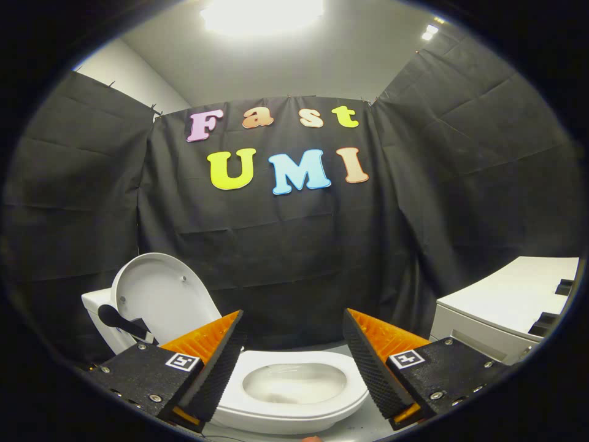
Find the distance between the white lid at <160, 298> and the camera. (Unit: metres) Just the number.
0.353

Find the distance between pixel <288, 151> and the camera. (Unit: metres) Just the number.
1.323

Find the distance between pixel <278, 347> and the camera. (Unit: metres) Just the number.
1.023

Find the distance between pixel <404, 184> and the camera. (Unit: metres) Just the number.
1.124

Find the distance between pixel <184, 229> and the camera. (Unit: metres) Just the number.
1.071

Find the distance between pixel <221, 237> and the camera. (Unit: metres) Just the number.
1.109

